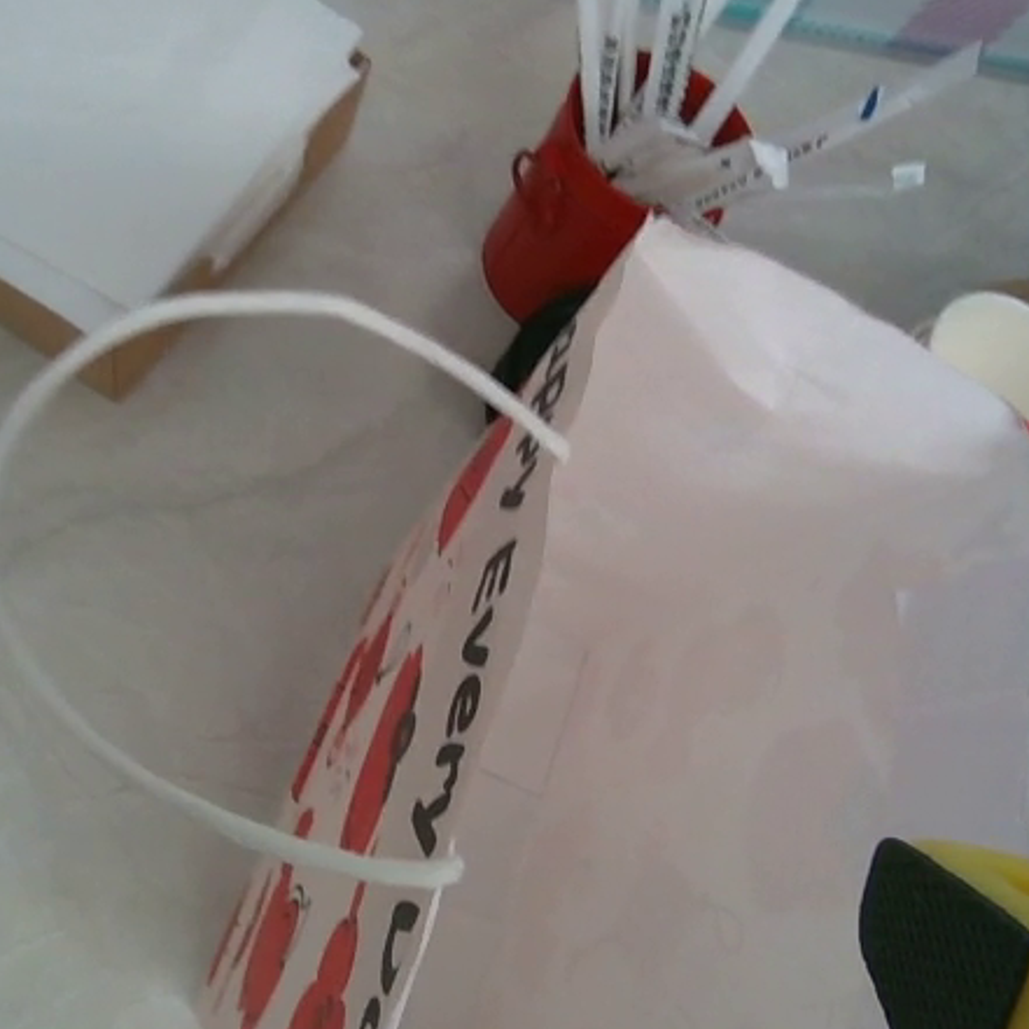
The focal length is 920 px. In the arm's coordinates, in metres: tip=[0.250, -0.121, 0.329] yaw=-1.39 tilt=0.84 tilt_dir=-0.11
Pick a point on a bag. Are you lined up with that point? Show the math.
Bag: pixel (778, 682)
Going straight down, the gripper lands at: (182, 874)
Error right in the image ≈ 0.167 m
Error up in the image ≈ 0.058 m
Image right, in the arm's axes = (cos(yaw), sin(yaw)) = (cos(-1.39), sin(-1.39)) = (0.180, -0.984)
Image up, in the arm's axes = (-sin(yaw), cos(yaw)) = (0.984, 0.180)
Move = error right × image right + error up × image up = 0.167 × (0.180, -0.984) + 0.058 × (0.984, 0.180) = (0.087, -0.154) m
Goal = tip + move = (0.250, -0.121) + (0.087, -0.154) = (0.337, -0.275) m
Distance to move = √(0.087² + (-0.154)²) = 0.177 m
Lined up (within 0.02 m)? 0.177 ≥ 0.02, so no
